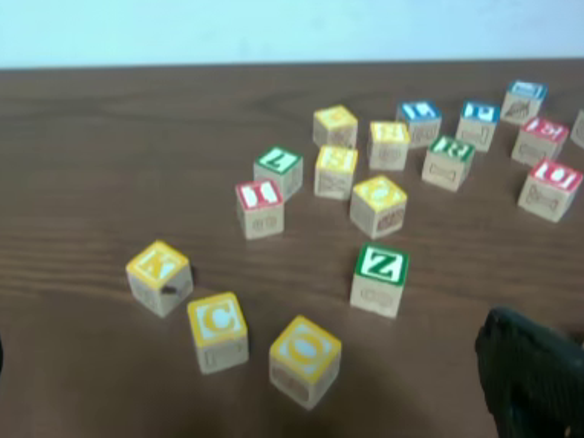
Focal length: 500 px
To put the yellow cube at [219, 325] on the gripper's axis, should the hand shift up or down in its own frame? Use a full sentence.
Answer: For pointing at the yellow cube at [219, 325], the required vertical shift in the tool frame is down.
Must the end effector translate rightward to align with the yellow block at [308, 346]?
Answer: Yes
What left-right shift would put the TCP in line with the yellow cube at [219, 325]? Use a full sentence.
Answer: The lateral offset of the yellow cube at [219, 325] from the gripper fingertips is 0.008 m to the left.
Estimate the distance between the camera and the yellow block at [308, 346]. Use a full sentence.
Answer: The yellow block at [308, 346] sits 0.268 m from the camera.
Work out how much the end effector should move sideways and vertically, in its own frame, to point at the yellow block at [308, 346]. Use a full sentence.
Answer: To line the gripper up with the yellow block at [308, 346] in its own frame, it should move 0.040 m to the right and 0.135 m down.
